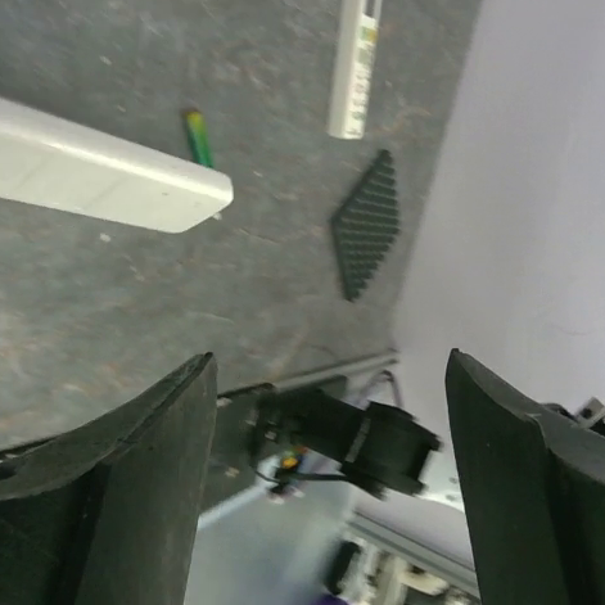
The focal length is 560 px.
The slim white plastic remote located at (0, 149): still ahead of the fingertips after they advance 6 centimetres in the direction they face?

Yes.

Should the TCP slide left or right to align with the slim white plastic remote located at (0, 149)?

Left.

